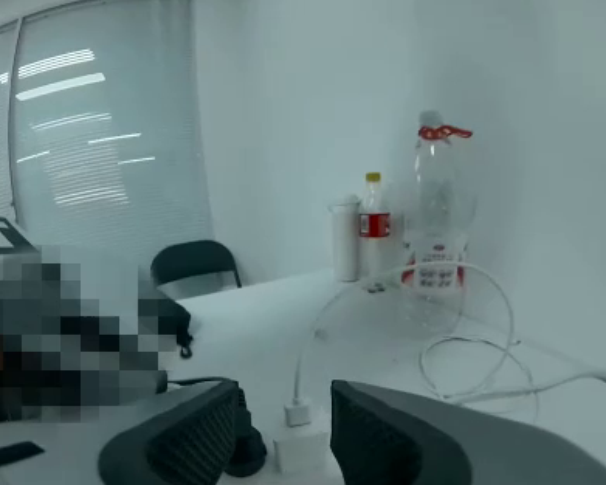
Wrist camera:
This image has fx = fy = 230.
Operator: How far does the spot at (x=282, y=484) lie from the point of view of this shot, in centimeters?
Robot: 12.5
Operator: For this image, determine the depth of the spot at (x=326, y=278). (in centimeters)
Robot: 60.4
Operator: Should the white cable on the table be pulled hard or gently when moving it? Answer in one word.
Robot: Gently
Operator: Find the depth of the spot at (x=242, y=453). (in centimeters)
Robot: 12.5
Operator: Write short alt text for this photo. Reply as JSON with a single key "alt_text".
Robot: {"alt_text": "A gripper's view of a white table with plastic bottles, a white cable and a dark chair near a window with blinds"}
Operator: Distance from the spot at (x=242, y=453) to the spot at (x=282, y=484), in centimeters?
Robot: 4.5
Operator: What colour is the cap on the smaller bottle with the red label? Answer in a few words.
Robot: Yellow
